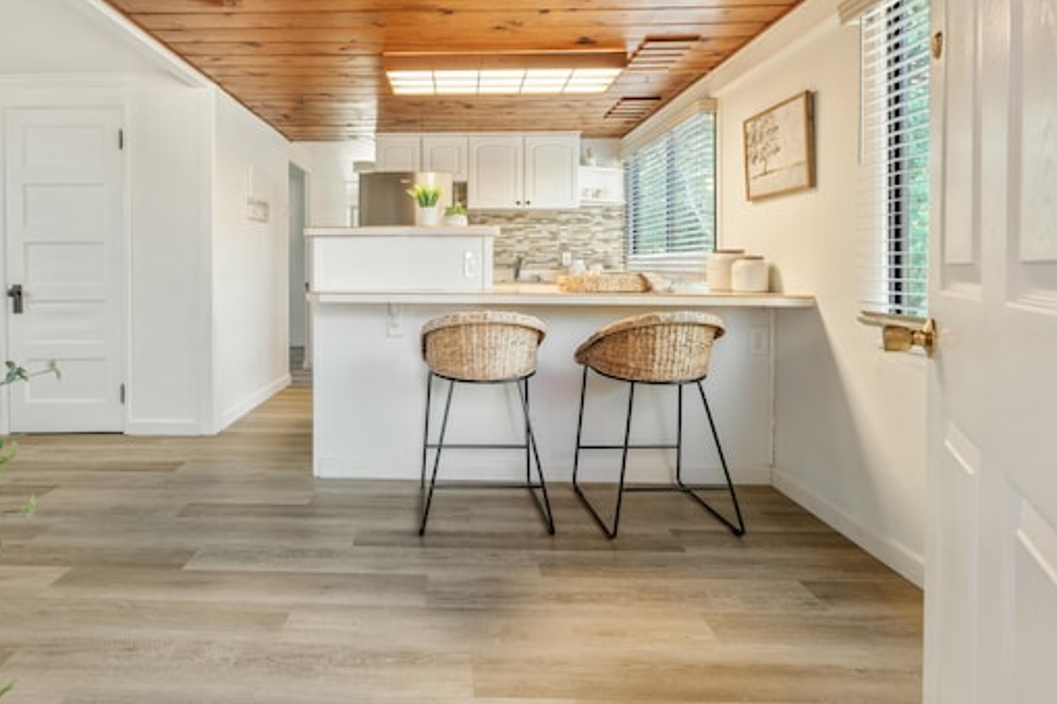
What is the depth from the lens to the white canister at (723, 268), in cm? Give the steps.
Opposite edges: (725, 249), (725, 292)
True size parallel to the image plane ≈ 22.1 cm
Apparent size = 292 - 249 = 43 px
Focal length ≈ 650 px
Distance = focal length × true size / apparent size = 650 × 22.1 / 43 = 334.1 cm
